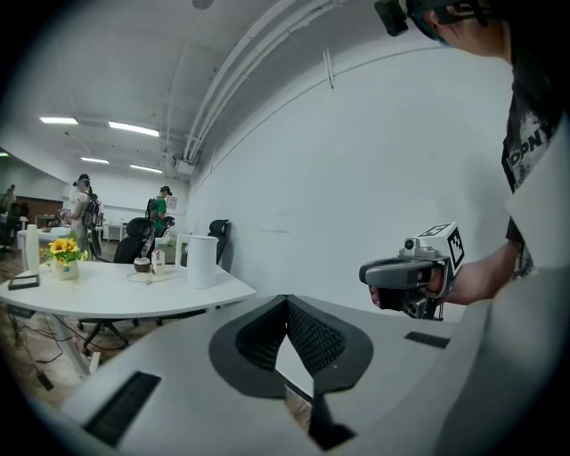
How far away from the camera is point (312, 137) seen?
71.0 centimetres

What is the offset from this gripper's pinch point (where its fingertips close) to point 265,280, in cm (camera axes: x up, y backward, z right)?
(-30.7, -77.5, -14.2)

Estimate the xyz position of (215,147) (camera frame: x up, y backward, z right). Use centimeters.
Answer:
(181.5, -252.7, -156.4)

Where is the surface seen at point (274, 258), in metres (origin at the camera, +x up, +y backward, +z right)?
(-0.191, -0.839, -0.068)

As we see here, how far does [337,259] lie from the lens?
0.56m

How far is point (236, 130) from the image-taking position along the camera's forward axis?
1712 mm

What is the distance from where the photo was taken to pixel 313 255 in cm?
64.3

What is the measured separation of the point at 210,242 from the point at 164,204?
273.5 cm

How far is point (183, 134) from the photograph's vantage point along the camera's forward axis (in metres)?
2.77

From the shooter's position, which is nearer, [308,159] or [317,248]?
[317,248]

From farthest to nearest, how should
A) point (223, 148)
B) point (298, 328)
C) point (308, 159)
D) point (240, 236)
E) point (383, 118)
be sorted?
point (223, 148) → point (240, 236) → point (308, 159) → point (383, 118) → point (298, 328)

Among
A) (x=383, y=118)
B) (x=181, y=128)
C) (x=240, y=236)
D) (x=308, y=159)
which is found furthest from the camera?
(x=181, y=128)

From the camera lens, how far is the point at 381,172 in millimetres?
447

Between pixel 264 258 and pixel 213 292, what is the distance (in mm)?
435

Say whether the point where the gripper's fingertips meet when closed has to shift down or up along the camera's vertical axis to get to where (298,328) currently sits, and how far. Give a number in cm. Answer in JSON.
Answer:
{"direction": "down", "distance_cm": 1.9}

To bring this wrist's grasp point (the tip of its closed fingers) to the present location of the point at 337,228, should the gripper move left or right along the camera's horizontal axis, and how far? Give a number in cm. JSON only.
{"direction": "right", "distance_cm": 22.1}

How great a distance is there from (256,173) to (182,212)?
626.3 cm

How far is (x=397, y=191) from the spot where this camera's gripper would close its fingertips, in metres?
0.54

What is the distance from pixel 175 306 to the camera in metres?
0.35

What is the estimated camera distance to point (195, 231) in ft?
9.86

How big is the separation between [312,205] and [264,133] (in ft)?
3.17

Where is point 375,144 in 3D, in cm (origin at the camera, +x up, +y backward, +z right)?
(36.3, -46.0, 38.8)

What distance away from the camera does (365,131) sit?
1.601 ft

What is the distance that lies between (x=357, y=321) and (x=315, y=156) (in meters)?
0.78

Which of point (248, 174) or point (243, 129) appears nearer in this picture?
point (248, 174)

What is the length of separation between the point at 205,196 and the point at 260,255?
230.2 centimetres
